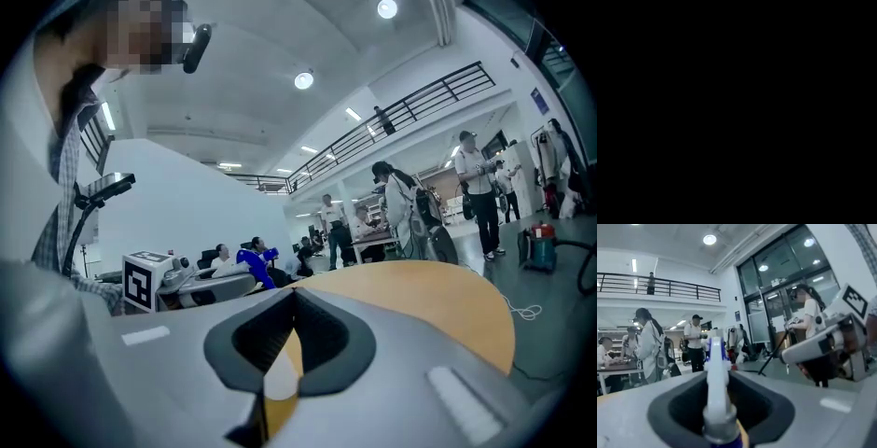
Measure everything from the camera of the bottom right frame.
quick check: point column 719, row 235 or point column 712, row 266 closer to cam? The nearer to the camera, of point column 719, row 235 and point column 712, row 266, is point column 719, row 235.
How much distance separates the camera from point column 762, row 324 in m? Along the camera's viewing axis, point column 762, row 324 is 3.50 m out.
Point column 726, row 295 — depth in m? Measured from the camera, point column 726, row 295 is 3.95 m away.
